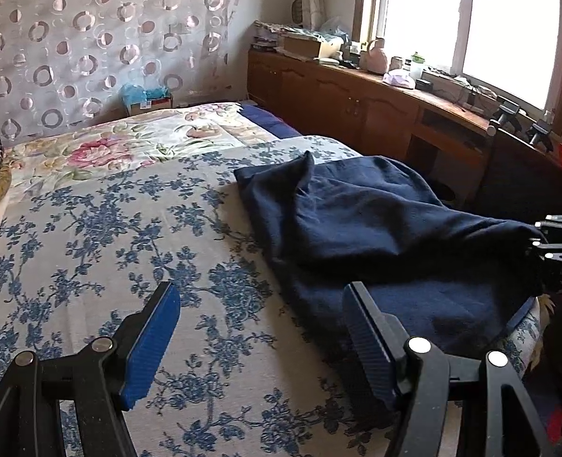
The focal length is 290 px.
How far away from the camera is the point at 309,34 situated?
1.62 meters

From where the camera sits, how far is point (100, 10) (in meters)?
1.19

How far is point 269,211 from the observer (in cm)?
30.5

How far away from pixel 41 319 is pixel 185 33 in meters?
2.13

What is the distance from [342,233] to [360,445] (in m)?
0.19

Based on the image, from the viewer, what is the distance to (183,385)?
16.7cm

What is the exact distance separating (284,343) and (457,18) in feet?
6.50

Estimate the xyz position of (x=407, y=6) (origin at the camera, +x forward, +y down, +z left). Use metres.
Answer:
(1.386, -1.454, -0.884)

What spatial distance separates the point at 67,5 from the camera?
40.27 inches

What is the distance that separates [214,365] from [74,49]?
2063 millimetres

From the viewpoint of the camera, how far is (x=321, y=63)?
5.172ft

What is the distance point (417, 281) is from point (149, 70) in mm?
2109

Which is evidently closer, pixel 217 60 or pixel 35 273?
pixel 35 273

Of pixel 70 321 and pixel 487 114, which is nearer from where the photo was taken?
pixel 70 321

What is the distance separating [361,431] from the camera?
0.509 ft

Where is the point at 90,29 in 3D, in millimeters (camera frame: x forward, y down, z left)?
(1234, -1275, 1201)

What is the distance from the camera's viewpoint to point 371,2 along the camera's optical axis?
151.9 centimetres

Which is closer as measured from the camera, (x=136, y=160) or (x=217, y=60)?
(x=136, y=160)

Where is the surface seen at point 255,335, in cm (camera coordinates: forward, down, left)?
(20.7, 8.0, 1.8)

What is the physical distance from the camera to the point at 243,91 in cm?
221.3

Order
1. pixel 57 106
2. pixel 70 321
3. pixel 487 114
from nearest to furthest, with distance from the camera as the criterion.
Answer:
1. pixel 70 321
2. pixel 487 114
3. pixel 57 106

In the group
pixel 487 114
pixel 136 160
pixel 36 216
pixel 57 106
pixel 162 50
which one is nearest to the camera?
pixel 36 216

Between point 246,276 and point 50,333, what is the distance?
18.0cm
